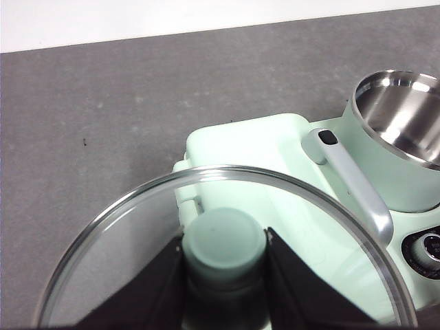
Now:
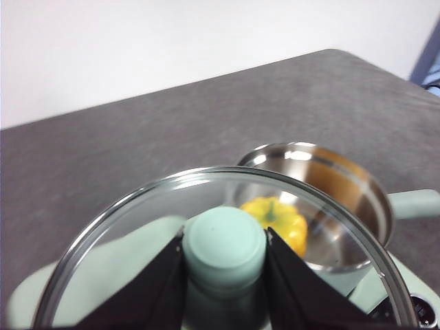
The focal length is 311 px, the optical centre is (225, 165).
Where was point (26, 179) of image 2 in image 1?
[173, 77]
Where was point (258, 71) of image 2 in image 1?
[380, 16]
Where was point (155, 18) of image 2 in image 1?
out of view
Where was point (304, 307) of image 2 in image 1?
on the gripper
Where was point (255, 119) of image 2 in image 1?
[370, 61]
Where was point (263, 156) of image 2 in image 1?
[388, 80]
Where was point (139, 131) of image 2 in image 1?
[261, 55]
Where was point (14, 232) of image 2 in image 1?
[166, 112]
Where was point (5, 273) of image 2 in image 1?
[161, 138]
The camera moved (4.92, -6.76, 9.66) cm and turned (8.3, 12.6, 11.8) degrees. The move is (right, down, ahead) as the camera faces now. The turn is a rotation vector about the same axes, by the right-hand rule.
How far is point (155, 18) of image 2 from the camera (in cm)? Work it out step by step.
Match in image 1: out of view, so can't triangulate
Depth by eye ≈ 59.2 cm
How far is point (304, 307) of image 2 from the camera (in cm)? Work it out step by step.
Match in image 1: it moves with the camera, so can't triangulate
Depth by eye ≈ 7.1 cm
